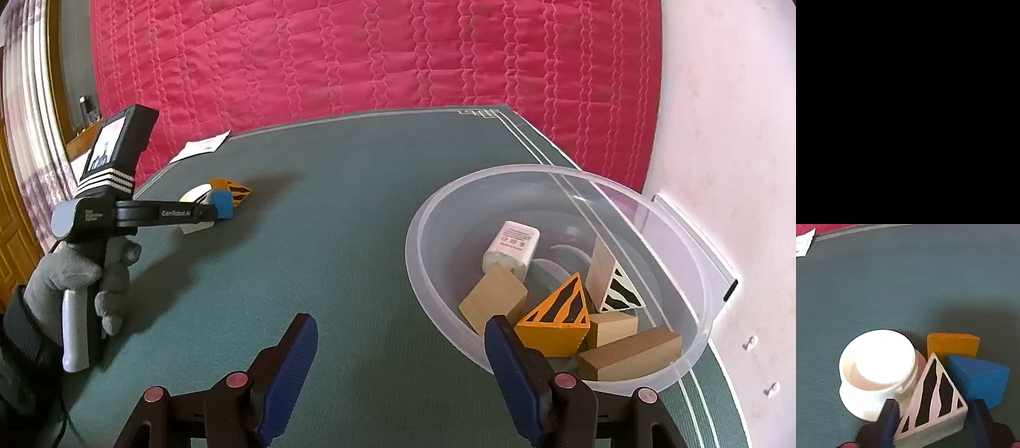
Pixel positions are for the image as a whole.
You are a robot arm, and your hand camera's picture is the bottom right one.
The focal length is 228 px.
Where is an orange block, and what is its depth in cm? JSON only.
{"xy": [953, 345], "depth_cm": 12.9}
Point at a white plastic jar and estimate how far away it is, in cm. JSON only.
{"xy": [876, 374], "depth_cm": 13.2}
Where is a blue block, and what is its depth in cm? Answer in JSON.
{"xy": [980, 380], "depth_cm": 11.7}
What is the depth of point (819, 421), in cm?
13.4
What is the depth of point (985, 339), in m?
0.182
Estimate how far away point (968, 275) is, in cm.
24.7
